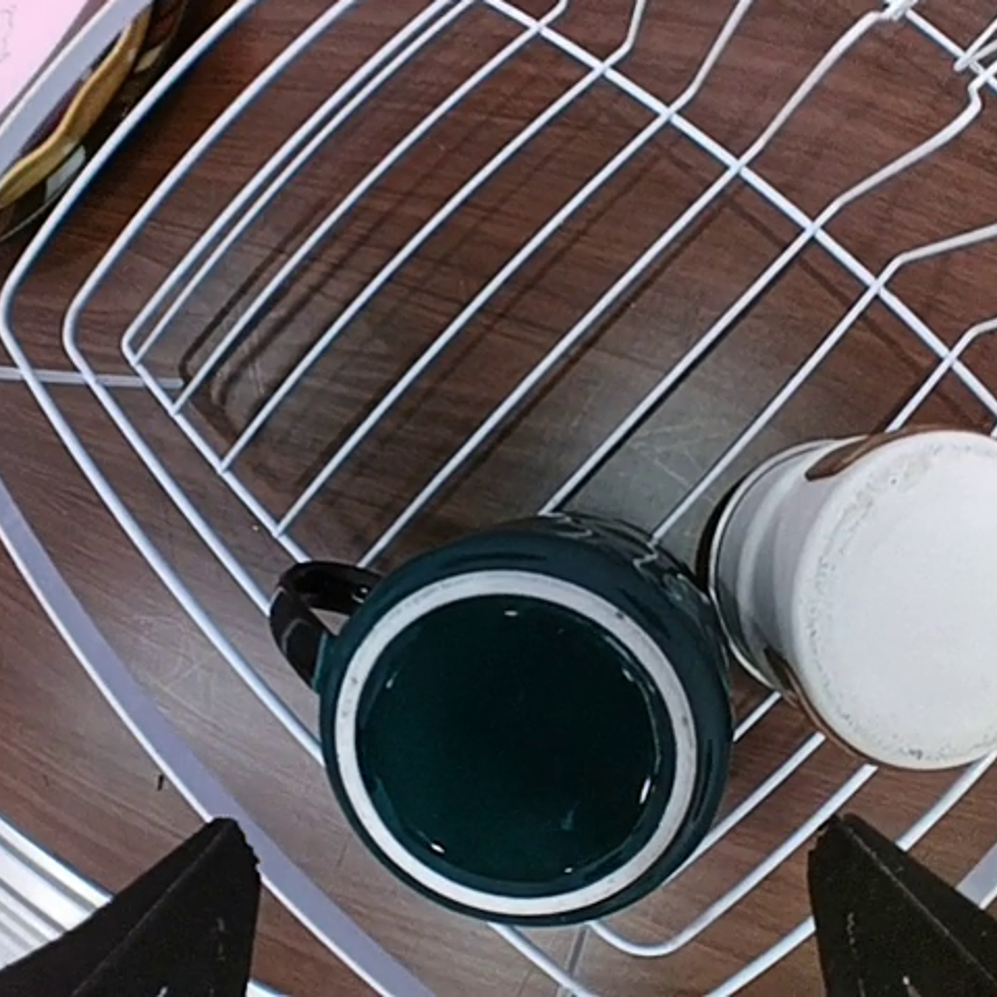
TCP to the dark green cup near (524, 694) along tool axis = 3.7 centimetres
